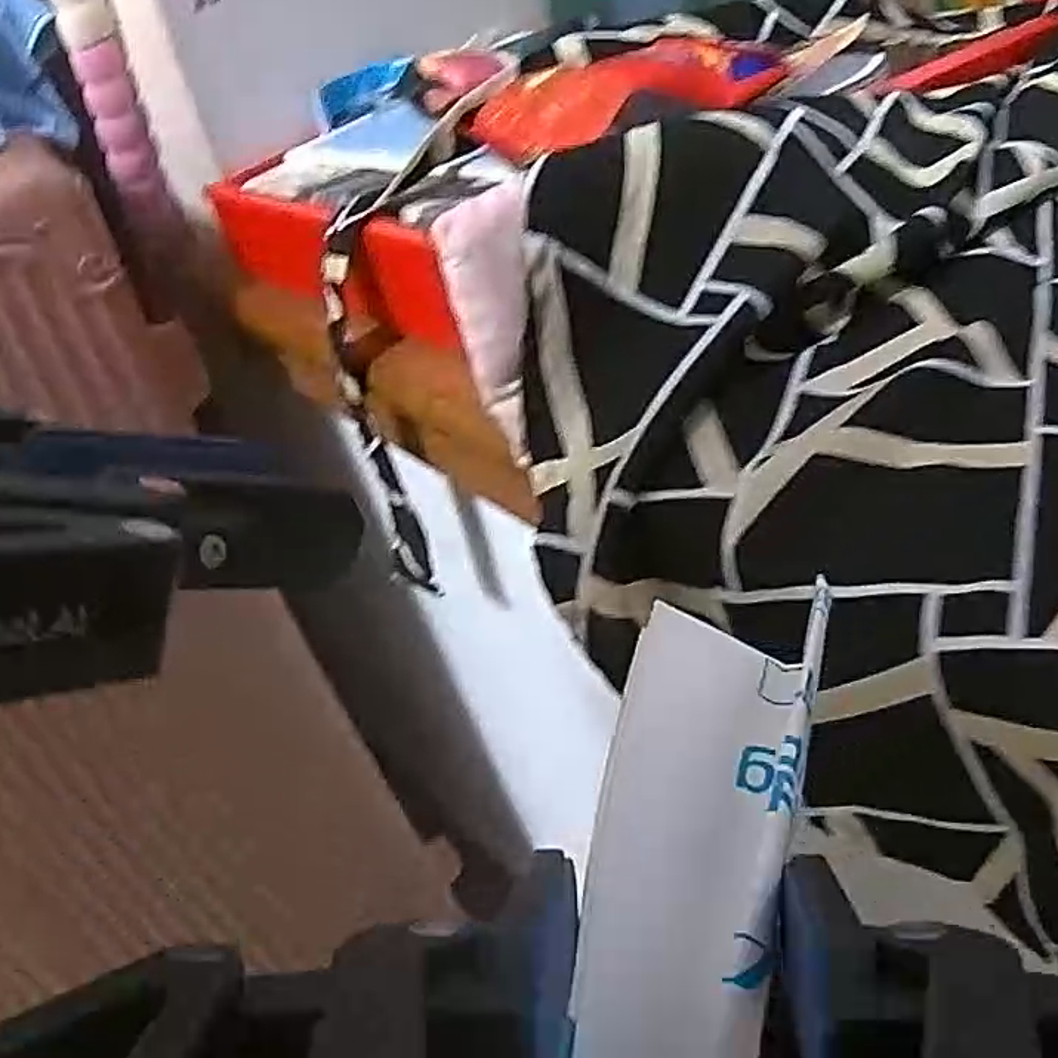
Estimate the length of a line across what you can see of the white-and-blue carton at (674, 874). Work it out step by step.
Physical size ≈ 2.1 cm
Endpoints: (588, 861), (778, 891)
Apparent size = √((778 - 588)² + (891 - 861)²) = 192 px
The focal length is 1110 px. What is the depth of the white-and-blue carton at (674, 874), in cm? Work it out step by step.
Depth = focal length × physical size / apparent size = 1110 × 2.1 / 192 = 12.1 cm
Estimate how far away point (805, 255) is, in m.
0.342
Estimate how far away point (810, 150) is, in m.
0.359
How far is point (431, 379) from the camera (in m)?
0.409
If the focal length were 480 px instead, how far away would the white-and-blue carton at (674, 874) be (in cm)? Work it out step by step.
Depth = focal length × physical size / apparent size = 480 × 2.1 / 192 = 5.2 cm
